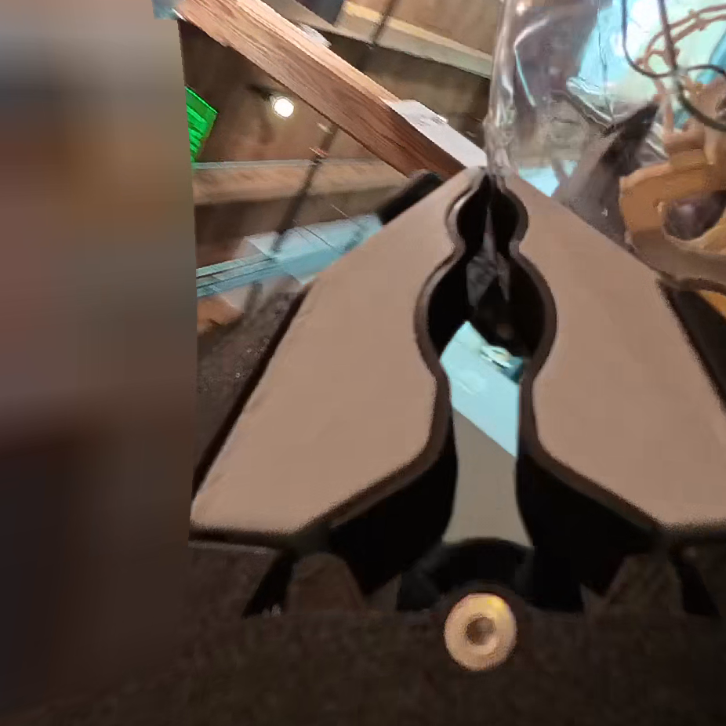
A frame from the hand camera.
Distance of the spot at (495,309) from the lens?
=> 29.3 centimetres
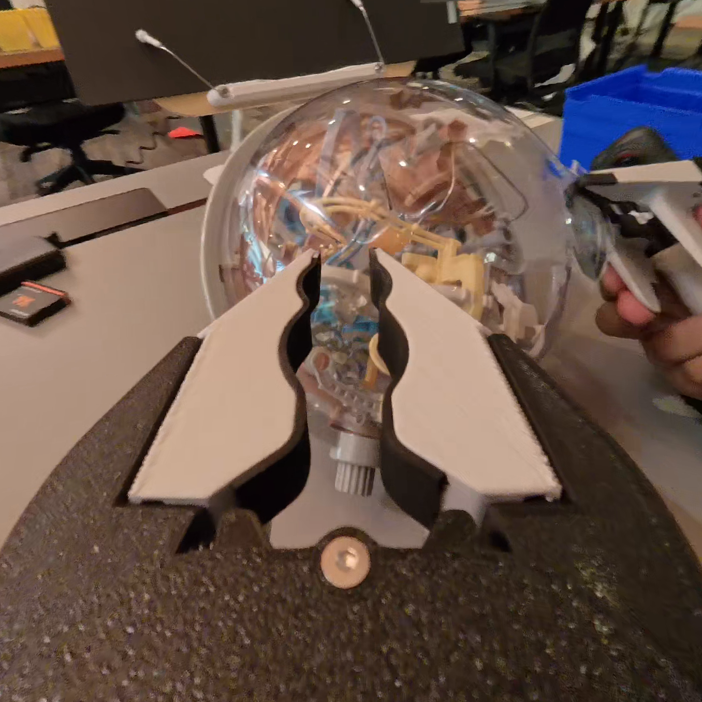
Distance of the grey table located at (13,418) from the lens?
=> 30.3 centimetres
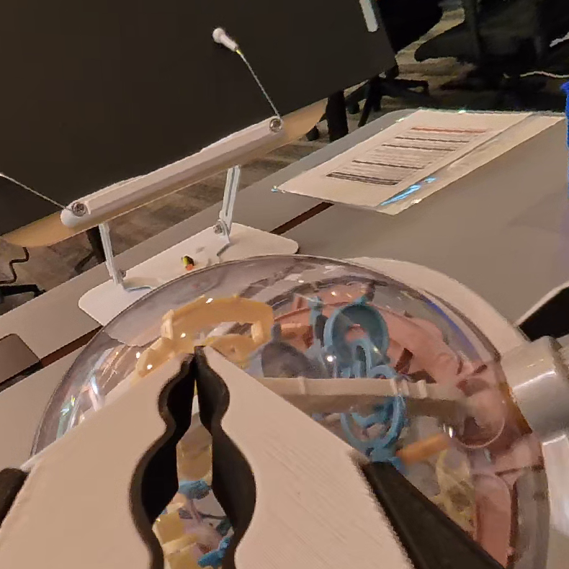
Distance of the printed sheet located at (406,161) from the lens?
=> 81.7 centimetres
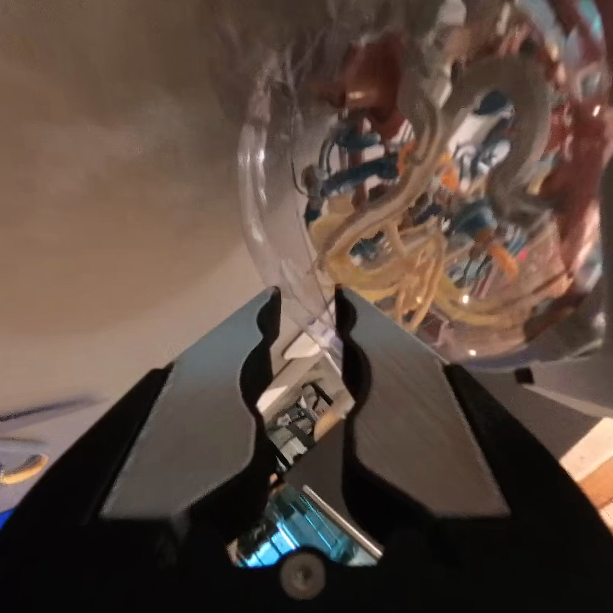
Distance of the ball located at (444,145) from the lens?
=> 14.3 centimetres
